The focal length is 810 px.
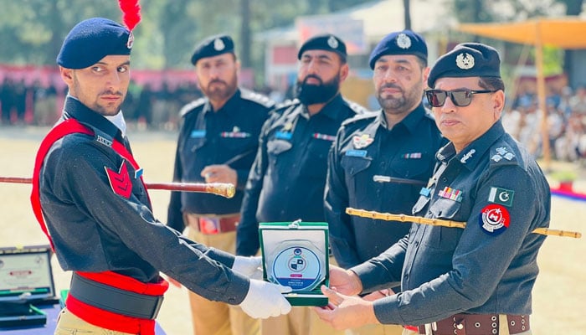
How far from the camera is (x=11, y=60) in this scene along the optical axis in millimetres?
49906

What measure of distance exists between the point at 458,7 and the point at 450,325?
106 ft

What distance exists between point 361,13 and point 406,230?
96.7ft

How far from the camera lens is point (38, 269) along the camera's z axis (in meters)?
4.69

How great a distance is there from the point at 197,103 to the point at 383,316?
363cm

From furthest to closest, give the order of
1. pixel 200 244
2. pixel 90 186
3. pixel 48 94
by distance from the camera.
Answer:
pixel 48 94 → pixel 200 244 → pixel 90 186

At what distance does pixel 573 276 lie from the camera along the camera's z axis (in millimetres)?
8391

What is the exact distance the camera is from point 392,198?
446 cm

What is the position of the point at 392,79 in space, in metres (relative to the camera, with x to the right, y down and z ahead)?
(0.57, -0.50, 4.64)

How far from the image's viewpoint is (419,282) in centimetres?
333

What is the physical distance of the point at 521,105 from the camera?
21.0 meters

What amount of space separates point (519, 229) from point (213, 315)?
10.5ft

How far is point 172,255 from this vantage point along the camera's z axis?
331 cm

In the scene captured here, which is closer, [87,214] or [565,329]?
[87,214]

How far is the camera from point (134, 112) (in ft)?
102

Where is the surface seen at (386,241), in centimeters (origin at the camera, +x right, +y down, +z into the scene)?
(51, 41, 445)

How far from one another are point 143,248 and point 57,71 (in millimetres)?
31112

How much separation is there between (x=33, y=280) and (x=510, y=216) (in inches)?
113

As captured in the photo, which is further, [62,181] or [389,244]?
[389,244]

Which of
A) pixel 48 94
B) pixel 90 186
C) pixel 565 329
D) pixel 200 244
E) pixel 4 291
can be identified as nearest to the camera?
pixel 90 186

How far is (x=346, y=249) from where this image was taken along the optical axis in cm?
459

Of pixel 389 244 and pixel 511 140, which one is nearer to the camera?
pixel 511 140

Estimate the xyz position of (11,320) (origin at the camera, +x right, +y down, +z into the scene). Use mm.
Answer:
(-1477, 801, 4262)
